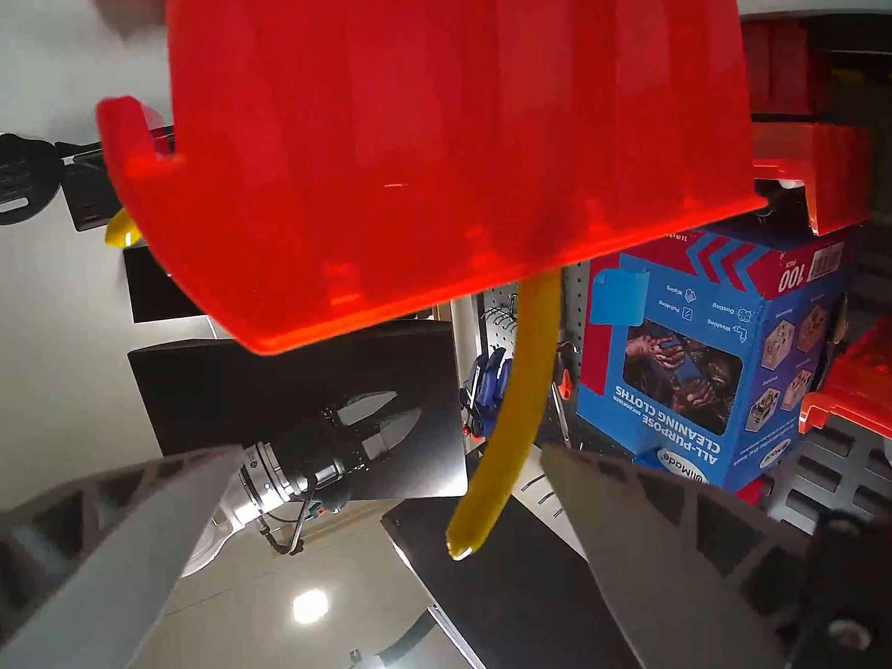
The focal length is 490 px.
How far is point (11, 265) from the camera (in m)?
2.240
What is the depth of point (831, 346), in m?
0.399
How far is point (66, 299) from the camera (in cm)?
241.2
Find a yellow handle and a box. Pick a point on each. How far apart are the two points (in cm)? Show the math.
Yellow handle: pixel (479, 506), depth: about 10.7 cm
Box: pixel (700, 387), depth: about 39.3 cm
Offset in the image plane: about 24.0 cm
Depth offset = 39.3 - 10.7 = 28.6 cm
Straight-line distance = sqrt(offset in the image plane^2 + depth offset^2) = sqrt(24.0^2 + 28.6^2) = 37.3 cm
